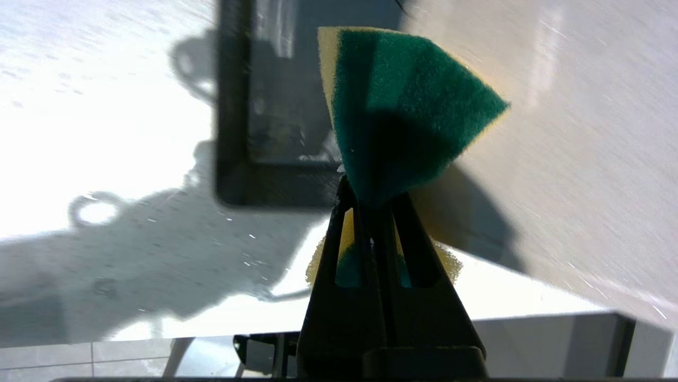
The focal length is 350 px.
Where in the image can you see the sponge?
[402, 106]

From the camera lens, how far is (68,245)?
0.234 metres

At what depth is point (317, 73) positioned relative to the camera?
0.856 feet

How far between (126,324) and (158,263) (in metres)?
0.051

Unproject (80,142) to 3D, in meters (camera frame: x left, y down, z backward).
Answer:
(0.169, -0.035, -0.226)

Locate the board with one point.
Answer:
(582, 159)

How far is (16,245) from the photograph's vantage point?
0.227 metres

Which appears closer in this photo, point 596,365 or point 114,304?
point 114,304

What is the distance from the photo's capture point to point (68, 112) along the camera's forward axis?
22.2 centimetres

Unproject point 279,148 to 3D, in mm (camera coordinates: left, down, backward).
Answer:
(43, -35, -258)

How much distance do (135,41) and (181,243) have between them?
0.139 metres

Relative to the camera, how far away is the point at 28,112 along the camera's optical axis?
0.714ft

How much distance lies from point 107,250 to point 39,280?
4.7cm

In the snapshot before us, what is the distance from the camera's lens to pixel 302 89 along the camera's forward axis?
0.851 ft

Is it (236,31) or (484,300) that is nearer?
(236,31)

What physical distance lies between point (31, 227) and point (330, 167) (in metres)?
0.206

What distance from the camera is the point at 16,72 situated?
213 millimetres

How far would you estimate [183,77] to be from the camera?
0.234 meters

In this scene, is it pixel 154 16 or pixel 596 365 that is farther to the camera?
pixel 596 365
